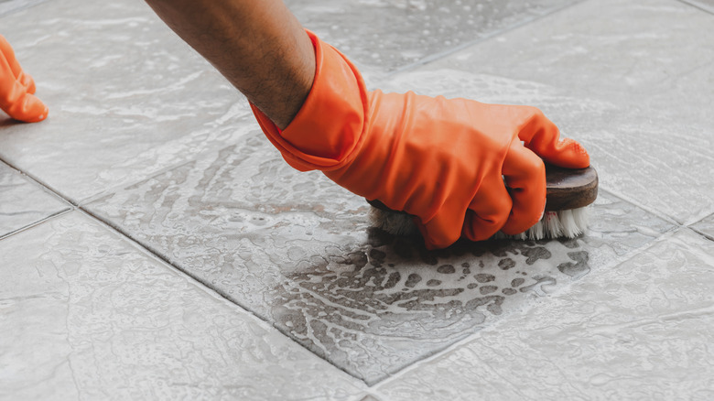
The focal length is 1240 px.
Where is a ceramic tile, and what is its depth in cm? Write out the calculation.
Pixel: (347, 261)
Edges: (86, 206), (667, 229)
Size in pixels = √((667 − 86)² + (229 − 206)²) = 581 px
Physical size ≈ 42.5 cm
Distance = focal length × physical size / size in pixels = 1240 × 42.5 / 581 = 90.7 cm
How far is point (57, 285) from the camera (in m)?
0.885
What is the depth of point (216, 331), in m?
0.845
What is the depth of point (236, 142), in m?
1.061
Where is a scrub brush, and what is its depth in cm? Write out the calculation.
Pixel: (552, 221)
Edges: (373, 224), (594, 200)
Size in pixels = √((594 − 373)² + (224 − 200)²) = 222 px
Physical size ≈ 16.3 cm
Distance = focal length × physical size / size in pixels = 1240 × 16.3 / 222 = 91.0 cm
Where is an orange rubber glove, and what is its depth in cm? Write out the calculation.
Pixel: (426, 153)
Edges: (253, 106), (585, 167)
Size in pixels = √((585 − 253)² + (167 − 106)²) = 338 px
Physical size ≈ 23.7 cm
Distance = focal length × physical size / size in pixels = 1240 × 23.7 / 338 = 86.9 cm
